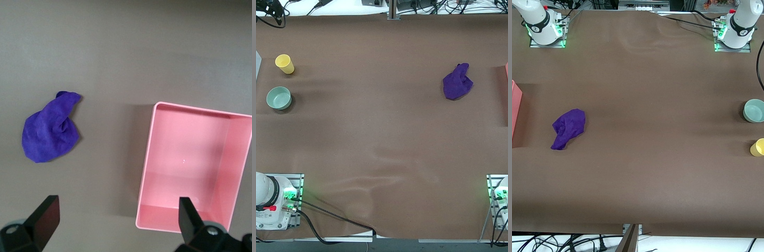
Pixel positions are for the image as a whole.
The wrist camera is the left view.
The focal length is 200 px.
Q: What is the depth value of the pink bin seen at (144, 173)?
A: 51.5 cm.
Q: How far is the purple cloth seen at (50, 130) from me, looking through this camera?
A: 52.7 cm.
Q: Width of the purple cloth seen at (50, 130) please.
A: 13.8 cm.
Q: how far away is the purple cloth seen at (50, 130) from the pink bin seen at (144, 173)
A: 26.6 cm.
